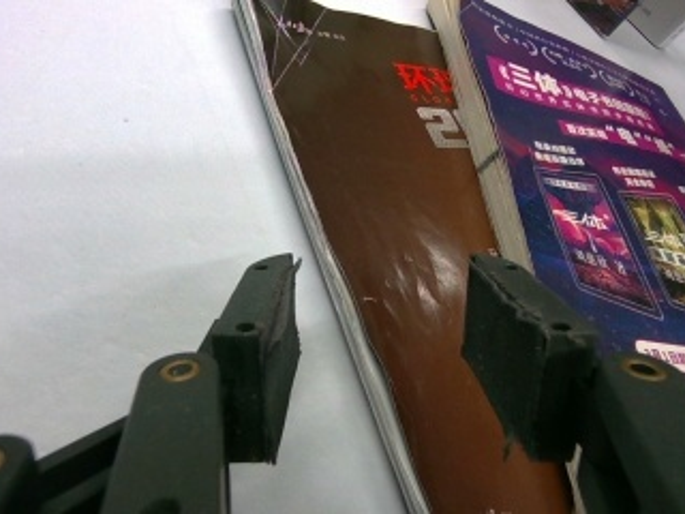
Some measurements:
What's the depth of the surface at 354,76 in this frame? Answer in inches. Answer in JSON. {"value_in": 7.5}
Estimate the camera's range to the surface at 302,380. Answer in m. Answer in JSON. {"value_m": 0.122}
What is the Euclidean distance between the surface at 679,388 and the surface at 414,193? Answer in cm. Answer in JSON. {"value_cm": 11.7}
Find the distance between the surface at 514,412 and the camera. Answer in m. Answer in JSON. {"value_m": 0.080}
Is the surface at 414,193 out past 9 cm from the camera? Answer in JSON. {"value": true}
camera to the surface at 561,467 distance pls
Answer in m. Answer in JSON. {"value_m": 0.132}
